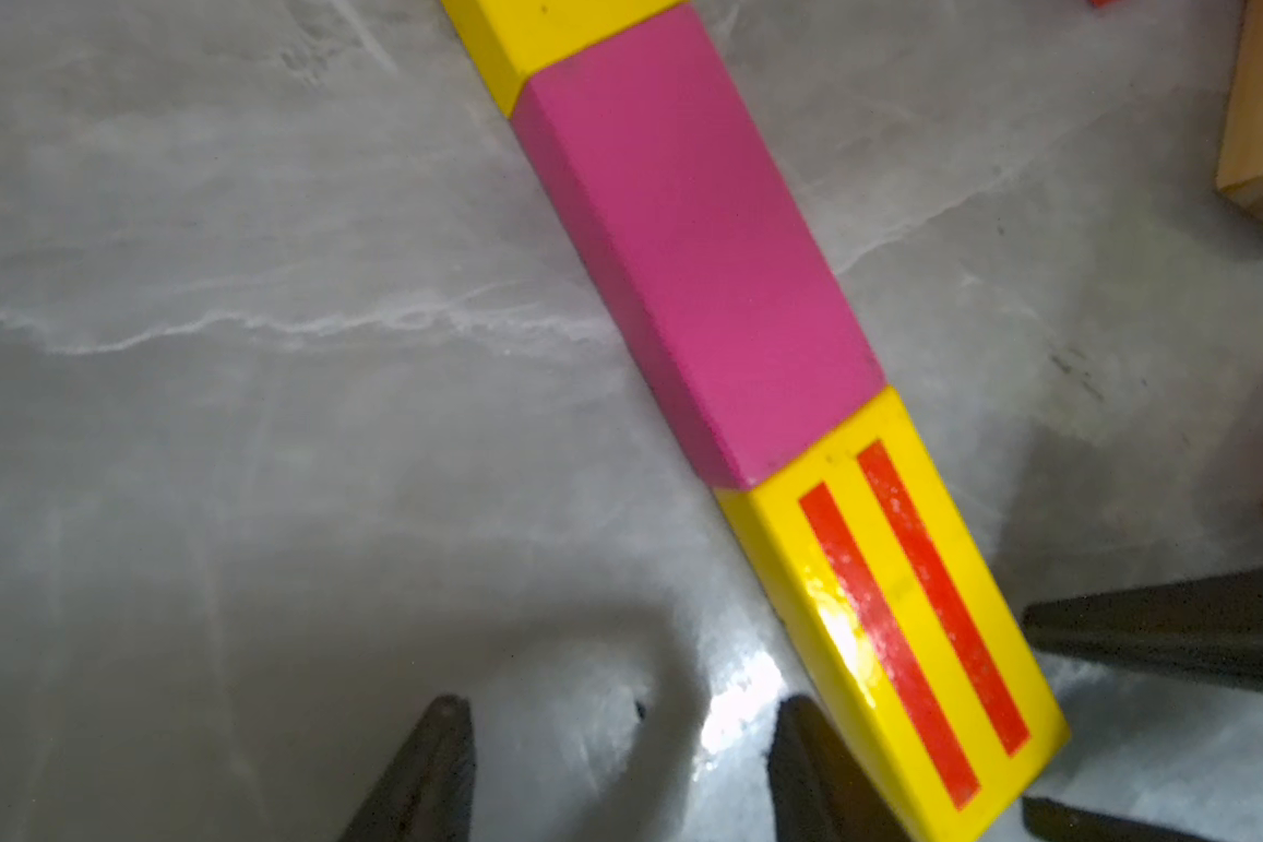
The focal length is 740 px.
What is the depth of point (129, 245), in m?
0.10
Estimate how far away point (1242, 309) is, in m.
0.15
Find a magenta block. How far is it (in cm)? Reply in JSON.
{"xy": [635, 129], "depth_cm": 10.2}
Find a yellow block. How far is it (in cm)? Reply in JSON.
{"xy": [854, 534], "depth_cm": 10.4}
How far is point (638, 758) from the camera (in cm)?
10.6
